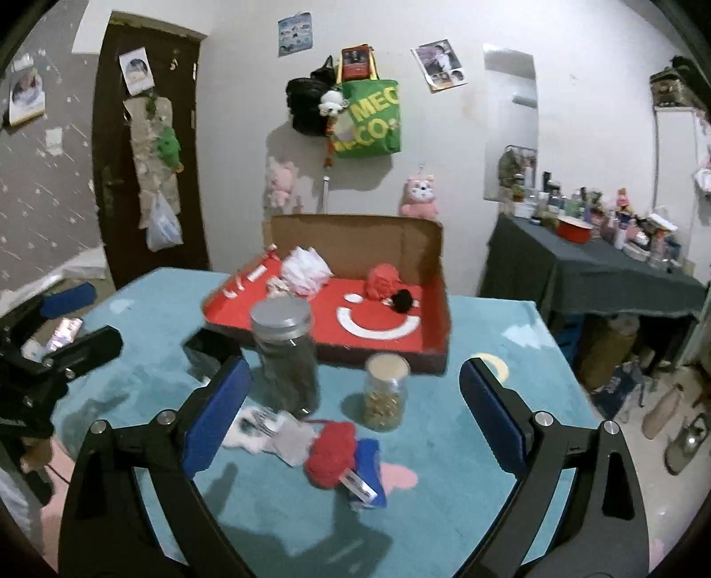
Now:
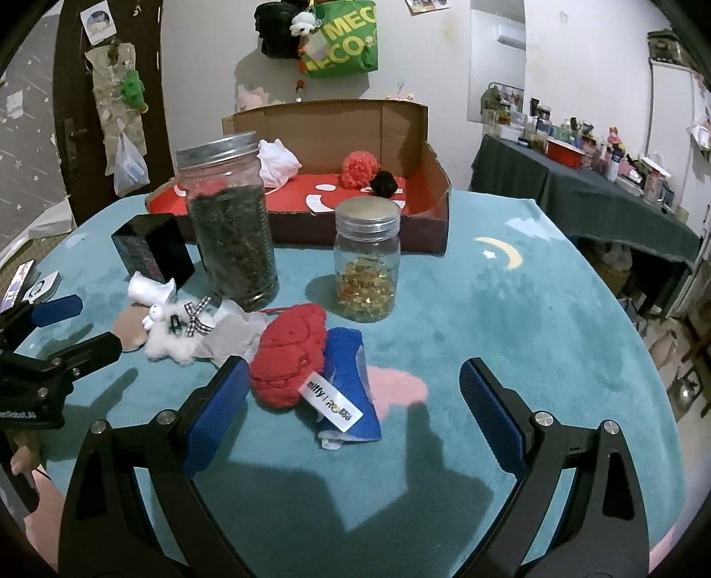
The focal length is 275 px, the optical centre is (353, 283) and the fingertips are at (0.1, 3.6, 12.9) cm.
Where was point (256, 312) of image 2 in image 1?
[306, 422]
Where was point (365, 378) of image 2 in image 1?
[379, 471]
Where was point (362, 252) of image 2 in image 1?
[383, 387]
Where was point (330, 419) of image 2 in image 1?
[357, 494]
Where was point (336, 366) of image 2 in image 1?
[361, 464]
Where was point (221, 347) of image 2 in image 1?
[283, 446]
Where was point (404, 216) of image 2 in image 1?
[414, 354]
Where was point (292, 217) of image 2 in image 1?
[331, 348]
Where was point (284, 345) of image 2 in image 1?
[329, 452]
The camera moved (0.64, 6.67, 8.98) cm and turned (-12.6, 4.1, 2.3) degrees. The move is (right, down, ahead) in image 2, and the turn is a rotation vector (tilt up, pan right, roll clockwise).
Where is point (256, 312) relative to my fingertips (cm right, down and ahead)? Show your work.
Same point in image 1: (306, 422)
Lens distortion: too large to triangulate
Estimated depth ≈ 18.6 cm
Right of the camera ≈ -6.9 cm
Down from the camera ≈ 2.0 cm
Offset = (right, down, depth) - fingertips = (-6.9, 2.0, 18.6) - (0.1, 3.6, 12.9) = (-7.0, -1.6, 5.7) cm
Between the fingers? no
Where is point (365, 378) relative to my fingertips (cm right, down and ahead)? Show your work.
Same point in image 1: (379, 471)
Lens distortion: too large to triangulate
Estimated depth ≈ 14.4 cm
Right of the camera ≈ 0.7 cm
Down from the camera ≈ 5.2 cm
Offset = (right, down, depth) - fingertips = (0.7, 5.2, 14.4) - (0.1, 3.6, 12.9) = (0.6, 1.6, 1.5) cm
Between the fingers? no
